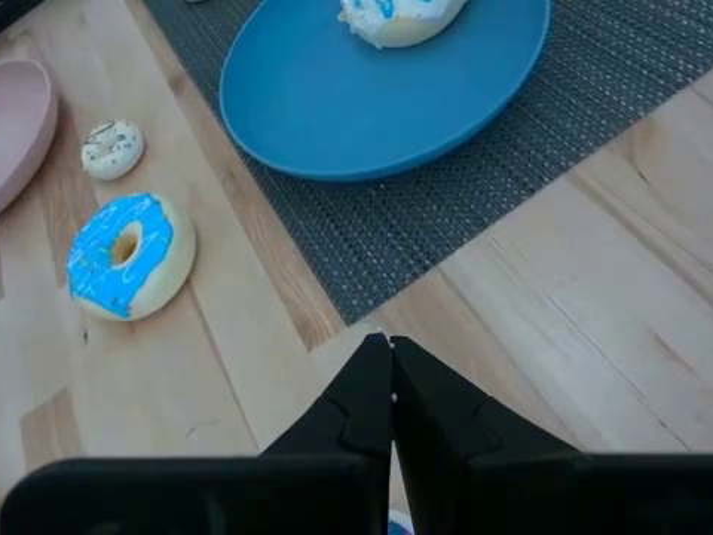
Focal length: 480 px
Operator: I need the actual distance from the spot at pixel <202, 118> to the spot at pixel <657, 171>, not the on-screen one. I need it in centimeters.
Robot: 29.0 cm
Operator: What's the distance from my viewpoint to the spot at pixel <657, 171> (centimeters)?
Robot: 23.1 cm
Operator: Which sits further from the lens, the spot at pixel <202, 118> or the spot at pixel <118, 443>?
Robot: The spot at pixel <202, 118>
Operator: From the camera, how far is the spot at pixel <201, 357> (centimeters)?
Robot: 26.3 cm
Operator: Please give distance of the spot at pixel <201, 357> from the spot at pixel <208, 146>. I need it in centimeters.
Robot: 15.5 cm
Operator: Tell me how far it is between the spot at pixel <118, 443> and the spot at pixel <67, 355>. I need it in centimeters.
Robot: 7.6 cm
